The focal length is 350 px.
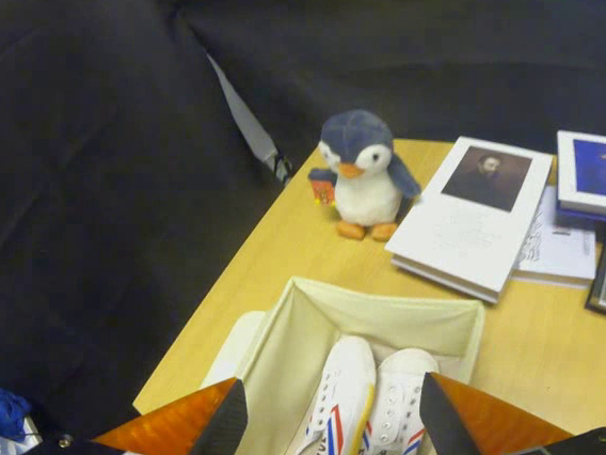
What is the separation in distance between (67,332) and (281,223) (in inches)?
27.71

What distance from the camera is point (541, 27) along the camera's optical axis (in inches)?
16.01

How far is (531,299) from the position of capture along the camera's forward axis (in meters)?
0.39

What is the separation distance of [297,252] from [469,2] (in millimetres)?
635

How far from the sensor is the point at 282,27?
73.0 centimetres

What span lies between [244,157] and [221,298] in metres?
0.65

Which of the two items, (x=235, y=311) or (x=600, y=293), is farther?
(x=235, y=311)

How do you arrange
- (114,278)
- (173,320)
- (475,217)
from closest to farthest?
(475,217) → (114,278) → (173,320)

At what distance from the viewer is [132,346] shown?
36.98 inches

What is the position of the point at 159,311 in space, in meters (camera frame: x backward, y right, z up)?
(-0.998, -0.451, -0.290)

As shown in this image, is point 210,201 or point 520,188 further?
point 210,201

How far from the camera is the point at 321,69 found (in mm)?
790

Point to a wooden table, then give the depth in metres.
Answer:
(600, 371), 0.276 metres

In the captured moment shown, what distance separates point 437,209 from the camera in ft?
1.59

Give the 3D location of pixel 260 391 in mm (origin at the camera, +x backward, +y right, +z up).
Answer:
(-330, -48, -196)

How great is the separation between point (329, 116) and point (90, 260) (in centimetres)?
78.2

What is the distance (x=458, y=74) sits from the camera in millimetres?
607

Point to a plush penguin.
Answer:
[366,175]

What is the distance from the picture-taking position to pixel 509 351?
36.1cm
